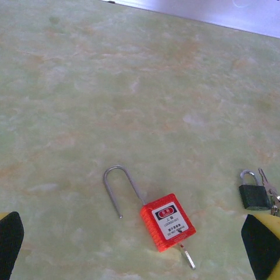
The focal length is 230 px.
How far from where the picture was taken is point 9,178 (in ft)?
0.770

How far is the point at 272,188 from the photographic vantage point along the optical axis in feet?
0.994

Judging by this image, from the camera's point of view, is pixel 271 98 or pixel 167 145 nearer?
pixel 167 145

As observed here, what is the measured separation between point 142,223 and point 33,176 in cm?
12.8

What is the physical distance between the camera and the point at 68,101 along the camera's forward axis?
31.1 cm

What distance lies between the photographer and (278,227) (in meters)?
0.080

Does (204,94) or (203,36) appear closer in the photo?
(204,94)

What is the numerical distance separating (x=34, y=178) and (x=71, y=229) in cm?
6.7

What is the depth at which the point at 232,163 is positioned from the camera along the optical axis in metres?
0.313

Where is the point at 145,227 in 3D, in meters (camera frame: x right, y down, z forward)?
(0.005, 0.091, 0.239)

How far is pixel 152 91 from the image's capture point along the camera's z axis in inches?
14.20

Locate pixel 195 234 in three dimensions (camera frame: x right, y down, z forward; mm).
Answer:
(59, 101, 247)

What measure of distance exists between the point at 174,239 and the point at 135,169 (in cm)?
9.1

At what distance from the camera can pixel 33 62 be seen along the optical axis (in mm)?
339

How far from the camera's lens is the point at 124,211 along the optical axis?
243 mm

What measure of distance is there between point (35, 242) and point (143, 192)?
120 mm

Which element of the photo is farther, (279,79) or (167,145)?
(279,79)
